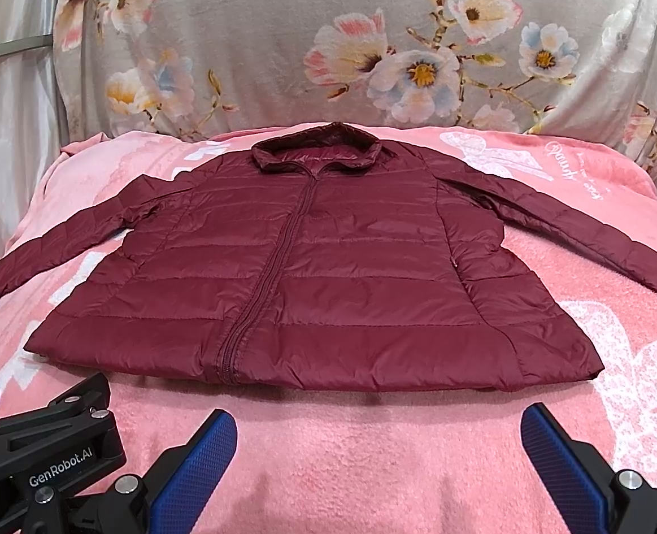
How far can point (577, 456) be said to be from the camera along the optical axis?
6.2cm

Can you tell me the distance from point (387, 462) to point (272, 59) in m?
0.749

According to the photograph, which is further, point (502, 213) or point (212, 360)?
point (502, 213)

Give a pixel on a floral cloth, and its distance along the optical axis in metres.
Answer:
(376,35), 0.602 metres

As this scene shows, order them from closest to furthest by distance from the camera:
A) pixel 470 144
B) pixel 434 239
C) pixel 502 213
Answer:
pixel 434 239
pixel 502 213
pixel 470 144

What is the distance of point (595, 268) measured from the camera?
32.3 centimetres

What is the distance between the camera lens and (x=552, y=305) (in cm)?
25.1

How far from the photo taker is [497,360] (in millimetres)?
198

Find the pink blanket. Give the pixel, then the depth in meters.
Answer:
(376, 532), 0.143 meters

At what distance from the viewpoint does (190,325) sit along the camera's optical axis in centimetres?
24.2

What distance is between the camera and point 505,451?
17.2cm

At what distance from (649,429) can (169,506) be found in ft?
0.983

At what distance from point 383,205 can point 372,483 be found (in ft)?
1.091

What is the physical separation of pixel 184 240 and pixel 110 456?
32.5 cm

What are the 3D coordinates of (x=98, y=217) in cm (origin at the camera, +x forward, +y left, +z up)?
(50.1, 39.9, 9.6)

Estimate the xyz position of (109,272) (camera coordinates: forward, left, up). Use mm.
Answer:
(347, 256, 2)

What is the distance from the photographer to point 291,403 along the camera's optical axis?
0.217m

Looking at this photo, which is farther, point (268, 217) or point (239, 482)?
point (268, 217)

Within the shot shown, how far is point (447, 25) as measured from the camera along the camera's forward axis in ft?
1.872
